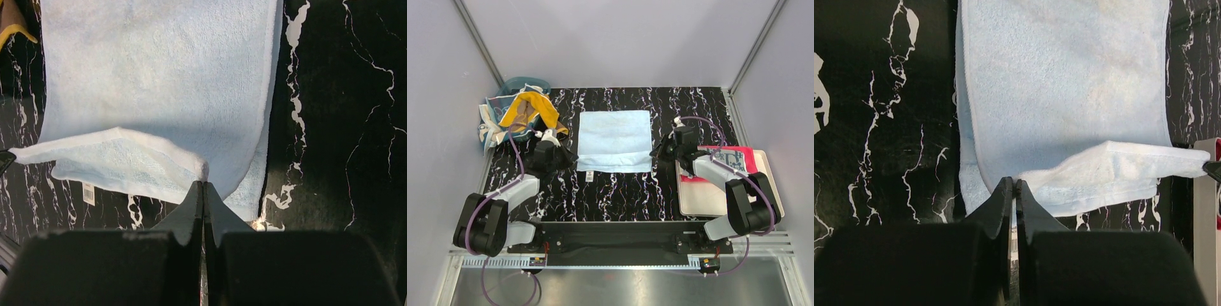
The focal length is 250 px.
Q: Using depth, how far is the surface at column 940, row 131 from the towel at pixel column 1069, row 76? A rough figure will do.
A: Just about 16 centimeters.
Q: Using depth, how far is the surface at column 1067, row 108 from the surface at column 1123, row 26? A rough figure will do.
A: Just about 17 centimeters.
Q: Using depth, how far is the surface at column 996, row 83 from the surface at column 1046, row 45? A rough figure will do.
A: Just about 8 centimeters.
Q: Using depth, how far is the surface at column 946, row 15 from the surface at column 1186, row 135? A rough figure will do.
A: Just about 46 centimeters.
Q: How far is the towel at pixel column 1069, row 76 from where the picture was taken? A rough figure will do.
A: Close to 28 centimeters.
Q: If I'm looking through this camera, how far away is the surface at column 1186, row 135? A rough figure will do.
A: I'd estimate 45 centimeters.
